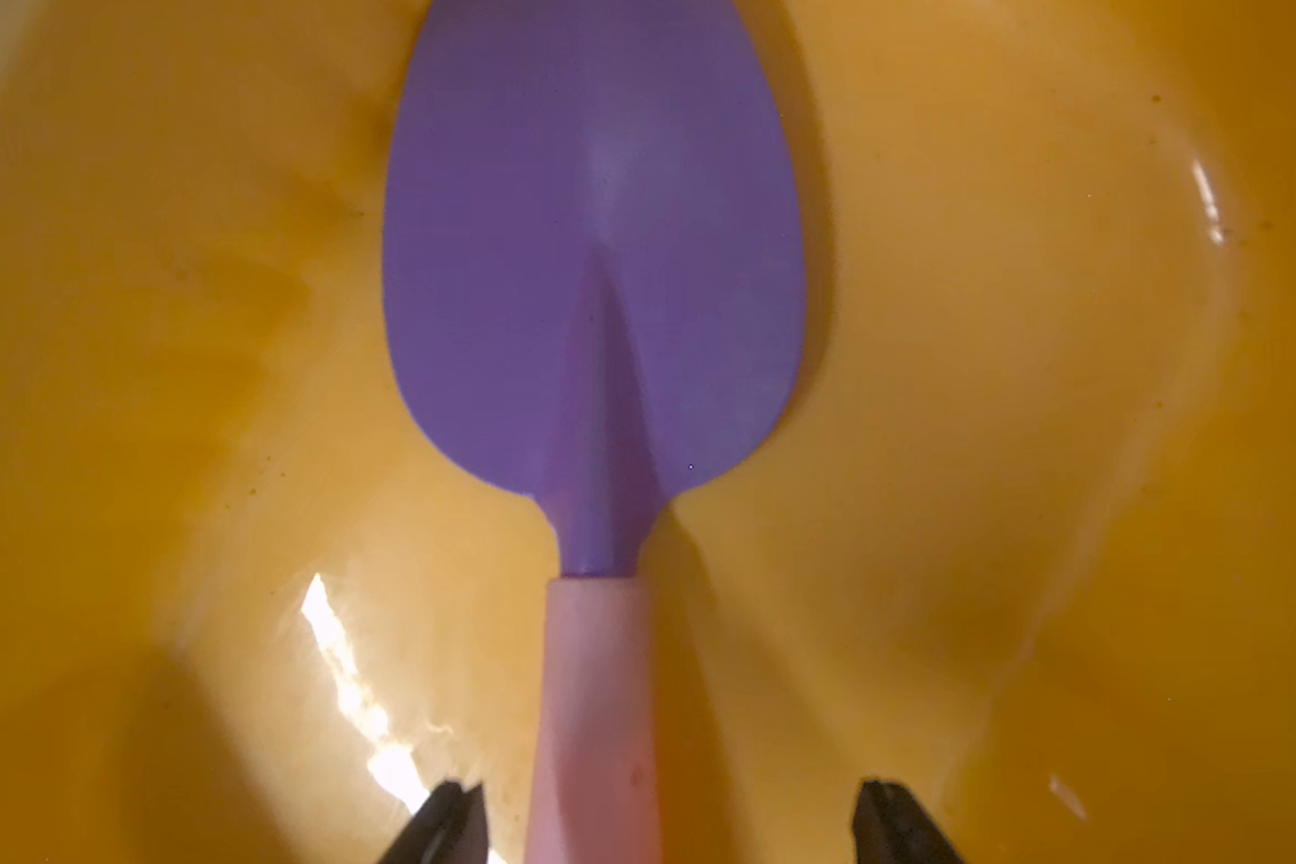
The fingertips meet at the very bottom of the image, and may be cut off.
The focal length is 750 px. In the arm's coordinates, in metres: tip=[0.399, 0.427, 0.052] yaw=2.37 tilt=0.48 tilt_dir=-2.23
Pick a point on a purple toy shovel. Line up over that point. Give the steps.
Purple toy shovel: pixel (598, 198)
Where the gripper would land: (657, 759)
Gap right in the picture ≈ -0.009 m
Gap up in the picture ≈ 0.081 m
Picture right, in the arm's axes = (cos(yaw), sin(yaw)) = (cos(2.37), sin(2.37)) = (-0.717, 0.697)
Picture up, in the arm's axes = (-sin(yaw), cos(yaw)) = (-0.697, -0.717)
Move = gap right × picture right + gap up × picture up = -0.009 × (-0.717, 0.697) + 0.081 × (-0.697, -0.717) = (-0.050, -0.064) m
Target = tip + move = (0.399, 0.427) + (-0.050, -0.064) = (0.349, 0.363) m
Distance to move = √((-0.050)² + (-0.064)²) = 0.081 m
Already lined up (within 0.02 m)? 0.081 ≥ 0.02, so no
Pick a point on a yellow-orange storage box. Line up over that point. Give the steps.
Yellow-orange storage box: pixel (42, 431)
Where the gripper would land: (657, 759)
Gap right in the picture ≈ -0.079 m
Gap up in the picture ≈ 0.046 m
Picture right, in the arm's axes = (cos(yaw), sin(yaw)) = (cos(2.37), sin(2.37)) = (-0.717, 0.697)
Picture up, in the arm's axes = (-sin(yaw), cos(yaw)) = (-0.697, -0.717)
Move = gap right × picture right + gap up × picture up = -0.079 × (-0.717, 0.697) + 0.046 × (-0.697, -0.717) = (0.025, -0.088) m
Target = tip + move = (0.399, 0.427) + (0.025, -0.088) = (0.424, 0.339) m
Distance to move = √(0.025² + (-0.088)²) = 0.091 m
Already lined up (within 0.02 m)? 0.091 ≥ 0.02, so no
